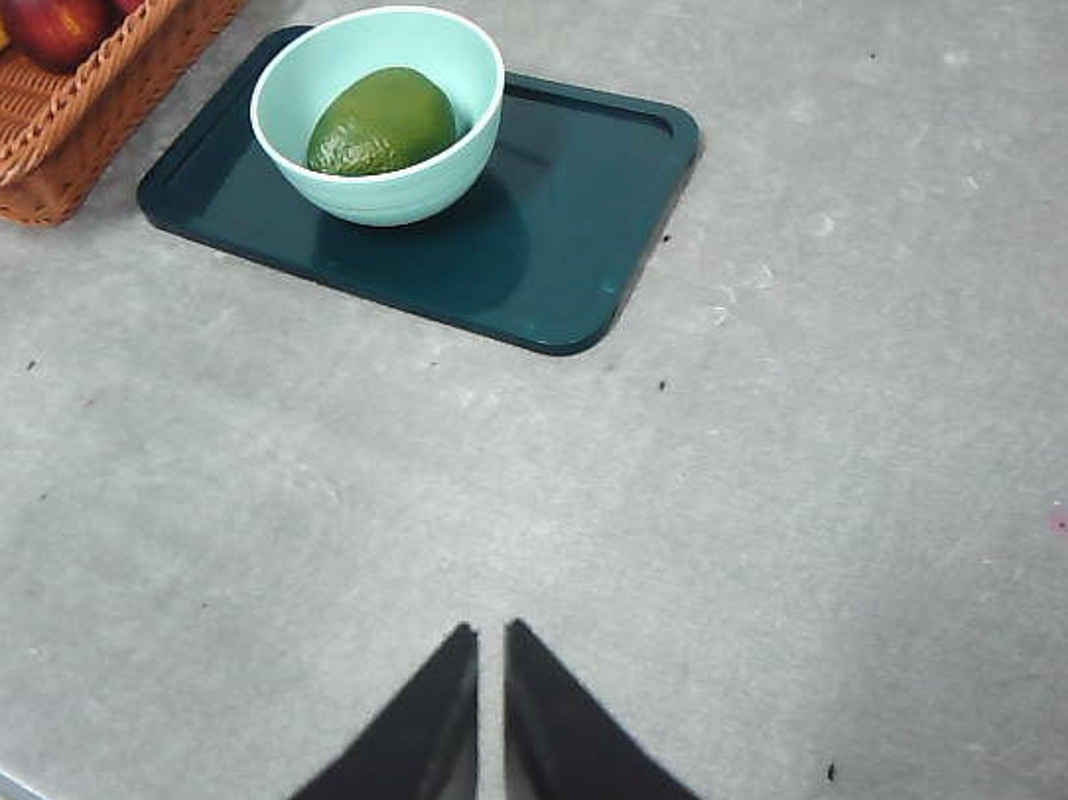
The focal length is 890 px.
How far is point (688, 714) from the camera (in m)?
0.316
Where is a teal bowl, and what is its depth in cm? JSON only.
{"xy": [434, 42], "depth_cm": 44.0}
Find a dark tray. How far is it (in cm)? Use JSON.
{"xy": [531, 263], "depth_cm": 42.7}
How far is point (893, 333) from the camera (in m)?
0.388
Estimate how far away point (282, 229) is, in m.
0.457
